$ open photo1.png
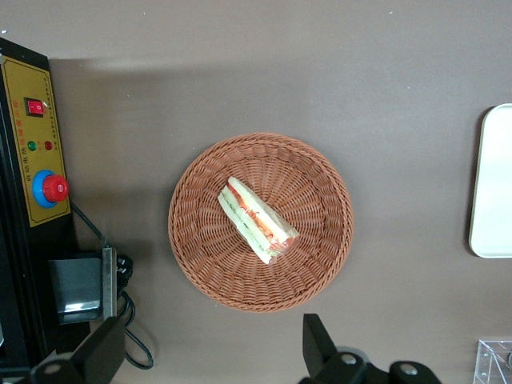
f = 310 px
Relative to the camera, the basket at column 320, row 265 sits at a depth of 52.0 centimetres.
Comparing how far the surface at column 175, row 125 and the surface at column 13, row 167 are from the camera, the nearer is the surface at column 13, row 167.
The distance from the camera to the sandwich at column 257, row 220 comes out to 43.8 centimetres.
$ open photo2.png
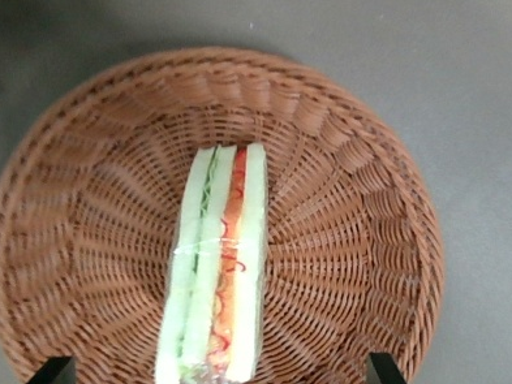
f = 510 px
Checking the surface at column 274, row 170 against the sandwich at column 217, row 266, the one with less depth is the sandwich at column 217, row 266.
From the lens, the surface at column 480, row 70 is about 34.4 centimetres away.
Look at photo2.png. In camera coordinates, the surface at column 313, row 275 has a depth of 35.6 centimetres.
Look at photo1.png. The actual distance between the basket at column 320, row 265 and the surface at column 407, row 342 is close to 25.0 centimetres.
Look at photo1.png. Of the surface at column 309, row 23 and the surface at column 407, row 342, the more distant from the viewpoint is the surface at column 407, row 342.
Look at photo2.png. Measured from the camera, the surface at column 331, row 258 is 35.8 centimetres away.
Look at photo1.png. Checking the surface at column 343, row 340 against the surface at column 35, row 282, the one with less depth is the surface at column 35, row 282.
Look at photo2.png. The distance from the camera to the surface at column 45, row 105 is 36.5 centimetres.
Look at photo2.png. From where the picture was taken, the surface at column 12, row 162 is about 31.6 centimetres away.
